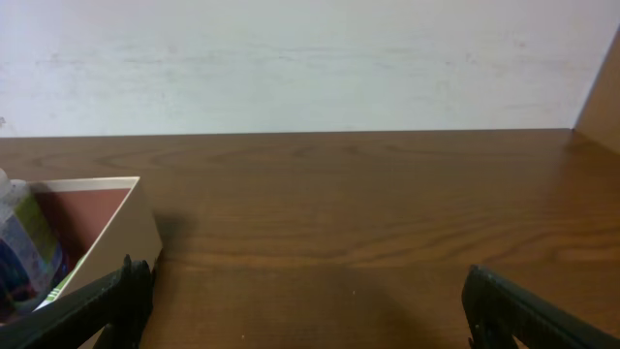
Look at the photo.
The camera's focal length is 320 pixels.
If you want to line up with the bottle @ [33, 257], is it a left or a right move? left
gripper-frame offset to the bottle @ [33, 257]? left by 237 millimetres, down by 106 millimetres, forward by 140 millimetres
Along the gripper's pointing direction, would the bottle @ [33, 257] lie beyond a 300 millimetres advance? no
